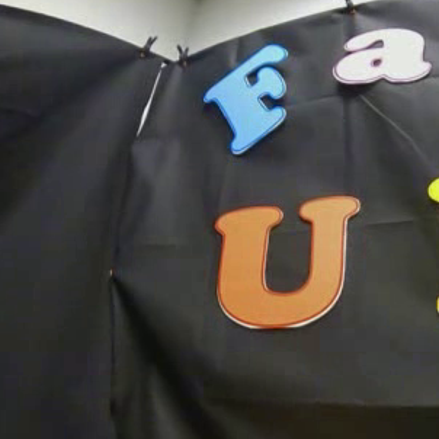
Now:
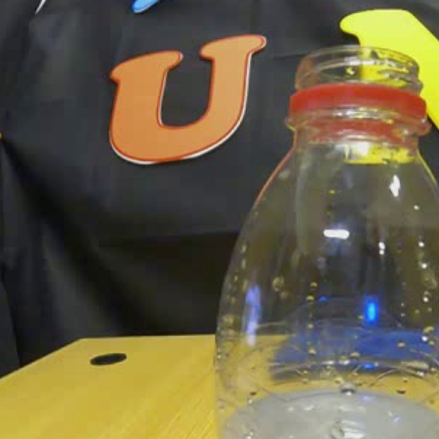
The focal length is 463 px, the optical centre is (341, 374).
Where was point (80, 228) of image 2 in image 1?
[189, 379]
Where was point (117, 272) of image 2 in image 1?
[222, 427]
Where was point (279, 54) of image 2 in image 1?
[373, 221]
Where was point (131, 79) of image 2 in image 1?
[235, 233]
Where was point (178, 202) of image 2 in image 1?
[283, 367]
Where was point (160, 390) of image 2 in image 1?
out of view
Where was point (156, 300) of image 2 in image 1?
out of view
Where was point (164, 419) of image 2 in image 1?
out of view
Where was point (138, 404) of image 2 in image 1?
out of view
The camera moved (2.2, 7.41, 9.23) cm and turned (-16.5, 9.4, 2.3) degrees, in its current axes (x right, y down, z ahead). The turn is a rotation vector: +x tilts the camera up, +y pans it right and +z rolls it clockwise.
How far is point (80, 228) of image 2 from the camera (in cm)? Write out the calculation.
Same point in image 1: (189, 379)
Lens distortion: too large to triangulate
Estimated depth ≈ 67.1 cm
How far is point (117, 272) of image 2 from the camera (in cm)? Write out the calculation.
Same point in image 1: (222, 427)
Lens distortion: too large to triangulate
Estimated depth ≈ 69.4 cm
